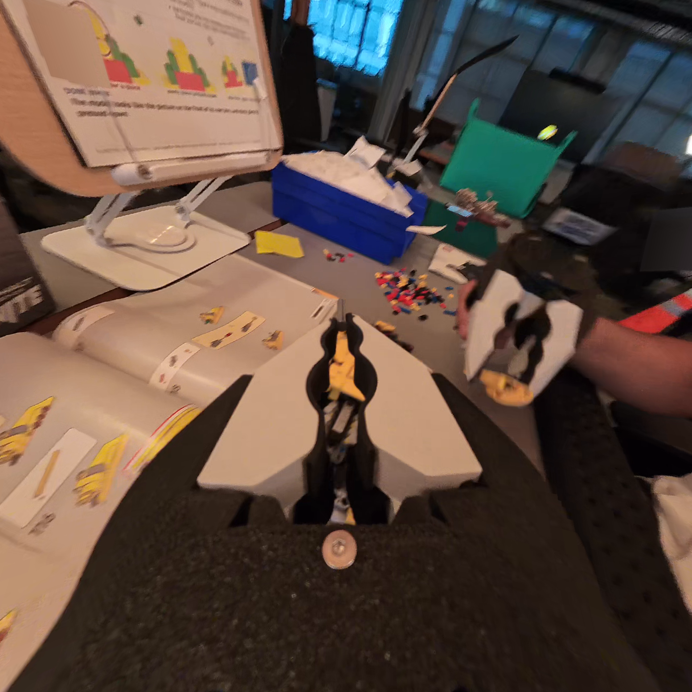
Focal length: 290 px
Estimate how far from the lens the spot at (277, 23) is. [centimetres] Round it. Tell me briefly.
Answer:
Seen from the camera, the spot at (277, 23) lies at a depth of 56 centimetres.
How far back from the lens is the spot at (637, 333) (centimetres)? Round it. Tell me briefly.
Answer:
Measured from the camera, the spot at (637, 333) is 39 centimetres away.
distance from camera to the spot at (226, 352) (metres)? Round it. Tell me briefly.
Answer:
The estimated depth of the spot at (226, 352) from the camera is 0.28 metres.
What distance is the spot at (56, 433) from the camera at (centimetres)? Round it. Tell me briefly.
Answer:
The distance from the camera to the spot at (56, 433) is 19 centimetres.
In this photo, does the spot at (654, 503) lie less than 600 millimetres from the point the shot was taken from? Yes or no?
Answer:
Yes
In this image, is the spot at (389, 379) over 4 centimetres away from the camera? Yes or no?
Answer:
Yes
